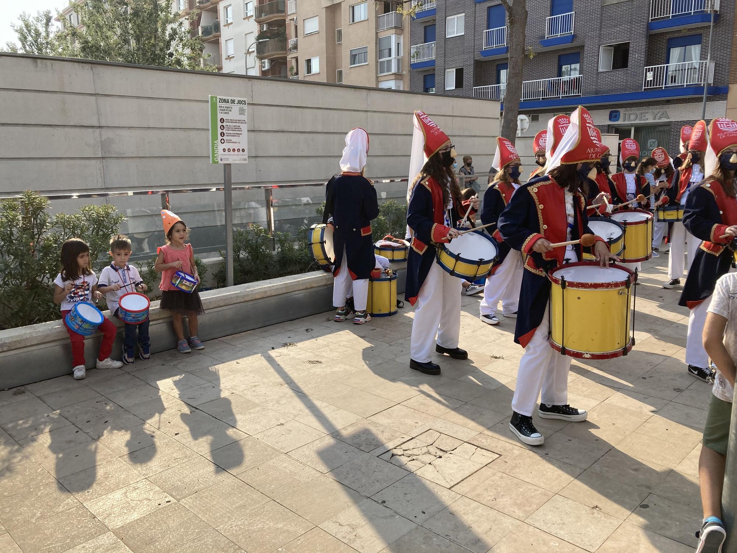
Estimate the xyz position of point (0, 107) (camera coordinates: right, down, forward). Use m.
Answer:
(-6.71, -3.07, 11.09)

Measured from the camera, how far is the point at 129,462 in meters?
4.06

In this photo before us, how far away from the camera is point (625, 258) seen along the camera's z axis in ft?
25.1

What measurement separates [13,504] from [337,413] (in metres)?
2.24

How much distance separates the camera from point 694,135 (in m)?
8.44

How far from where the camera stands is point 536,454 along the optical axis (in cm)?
414

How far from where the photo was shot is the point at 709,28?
1160 inches

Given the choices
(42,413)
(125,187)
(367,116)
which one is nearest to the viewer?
(42,413)

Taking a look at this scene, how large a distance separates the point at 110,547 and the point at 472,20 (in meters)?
38.7

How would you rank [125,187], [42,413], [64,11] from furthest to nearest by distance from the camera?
1. [64,11]
2. [125,187]
3. [42,413]

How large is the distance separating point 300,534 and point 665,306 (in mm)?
6602

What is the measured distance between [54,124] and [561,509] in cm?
1174

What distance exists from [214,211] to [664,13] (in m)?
30.4

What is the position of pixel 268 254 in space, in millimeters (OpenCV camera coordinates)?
(-1393, -301, 8508)

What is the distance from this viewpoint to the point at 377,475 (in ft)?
12.7

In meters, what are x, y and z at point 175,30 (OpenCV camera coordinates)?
(-8.33, -10.60, 26.23)

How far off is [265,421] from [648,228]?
5.49 m

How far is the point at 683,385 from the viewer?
17.7 ft

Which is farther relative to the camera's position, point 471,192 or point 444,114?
point 444,114

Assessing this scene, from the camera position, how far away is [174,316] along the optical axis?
6246 millimetres

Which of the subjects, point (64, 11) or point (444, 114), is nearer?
point (444, 114)

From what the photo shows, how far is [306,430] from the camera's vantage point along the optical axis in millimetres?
4523

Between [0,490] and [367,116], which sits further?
[367,116]
